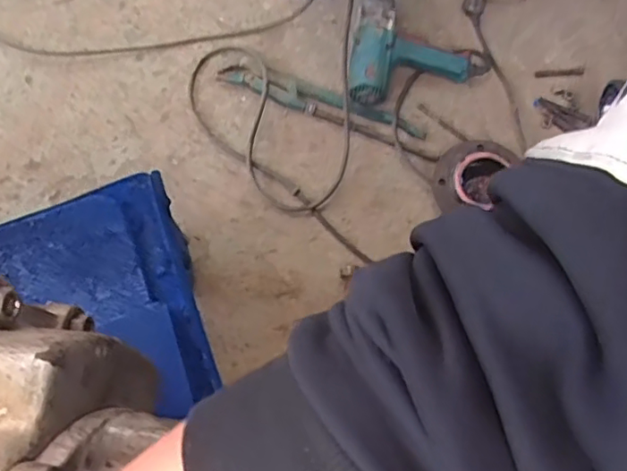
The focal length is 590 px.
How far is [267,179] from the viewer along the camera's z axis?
3.261 feet

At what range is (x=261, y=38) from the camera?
3.553 ft

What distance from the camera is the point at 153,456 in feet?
0.801

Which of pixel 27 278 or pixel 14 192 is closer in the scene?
pixel 27 278

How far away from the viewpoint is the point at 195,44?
3.656 ft

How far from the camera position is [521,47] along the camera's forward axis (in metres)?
1.081

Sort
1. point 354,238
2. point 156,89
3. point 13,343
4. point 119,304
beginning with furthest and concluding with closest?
point 156,89 > point 354,238 > point 119,304 > point 13,343

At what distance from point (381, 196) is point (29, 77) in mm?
674

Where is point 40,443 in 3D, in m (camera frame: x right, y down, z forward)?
(-0.168, 0.129, 0.374)

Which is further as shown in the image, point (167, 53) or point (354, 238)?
point (167, 53)

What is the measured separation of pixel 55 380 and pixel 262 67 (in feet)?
2.600

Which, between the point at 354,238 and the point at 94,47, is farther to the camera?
the point at 94,47

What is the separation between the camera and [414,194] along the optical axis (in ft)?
3.308

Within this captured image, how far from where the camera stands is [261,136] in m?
1.087

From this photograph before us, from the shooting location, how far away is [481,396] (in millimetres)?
162

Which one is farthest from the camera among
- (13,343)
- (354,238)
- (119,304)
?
(354,238)

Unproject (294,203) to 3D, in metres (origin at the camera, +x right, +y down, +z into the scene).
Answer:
(-0.031, -0.052, 0.983)

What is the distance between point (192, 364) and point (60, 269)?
0.209m

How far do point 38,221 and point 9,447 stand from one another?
1.552ft

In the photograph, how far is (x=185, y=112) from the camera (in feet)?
3.487

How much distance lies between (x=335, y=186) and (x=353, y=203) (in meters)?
0.042

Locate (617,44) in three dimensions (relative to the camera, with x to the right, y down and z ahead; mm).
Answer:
(583, -366, 1112)

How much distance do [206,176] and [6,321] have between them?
61.4 centimetres
